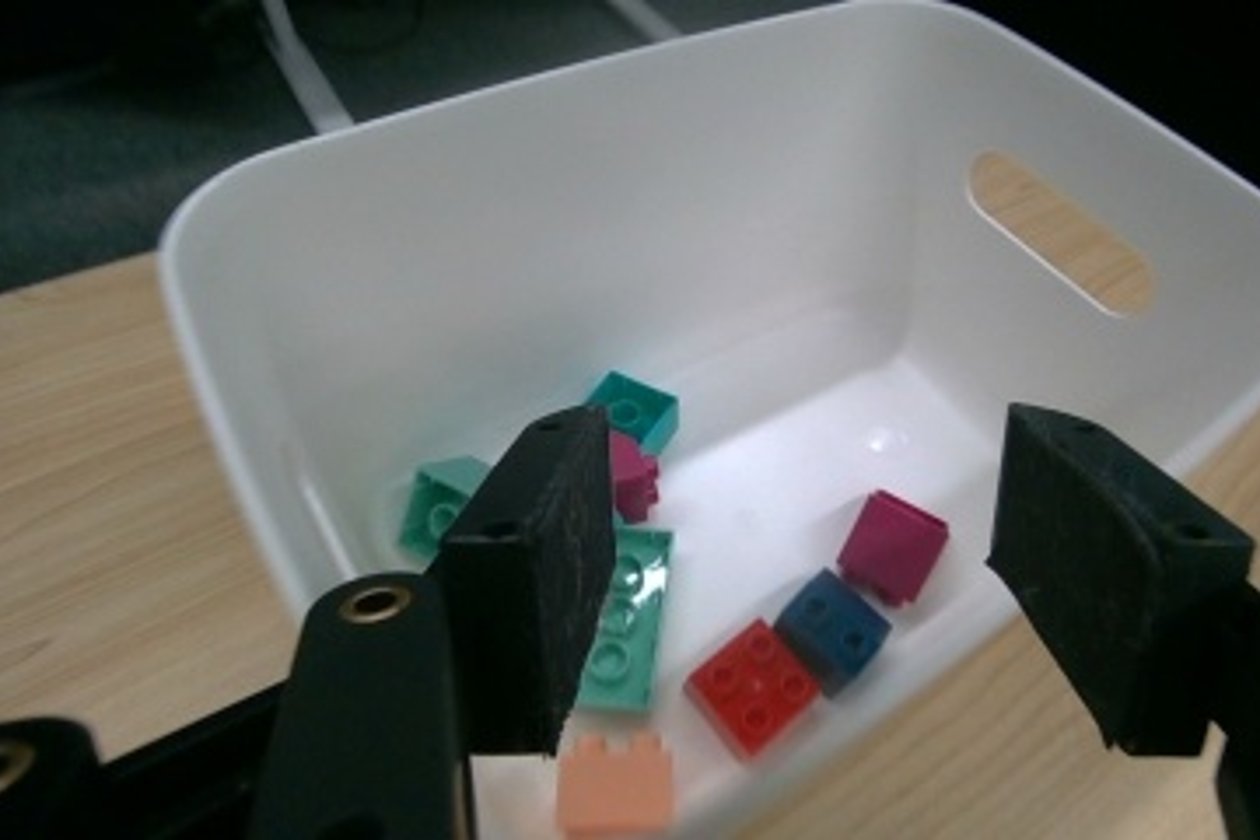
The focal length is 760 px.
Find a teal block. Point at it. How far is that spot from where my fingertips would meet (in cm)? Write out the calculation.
Where the fingertips would meet: pixel (797, 471), depth ≈ 11.4 cm
Teal block: pixel (614, 691), depth ≈ 23.9 cm
Forward = object depth - fingertip depth = 23.9 - 11.4 = 12.5 cm
Right of the fingertips ≈ -4.7 cm
Down from the fingertips ≈ 7.8 cm
Total distance = √(forward² + right² + down²) = √(12.5² + (-4.7)² + 7.8²) = 15.5 cm
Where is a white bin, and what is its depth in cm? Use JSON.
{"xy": [677, 215], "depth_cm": 27.9}
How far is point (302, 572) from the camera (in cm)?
13.1
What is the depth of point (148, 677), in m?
0.245
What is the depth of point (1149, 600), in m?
0.071
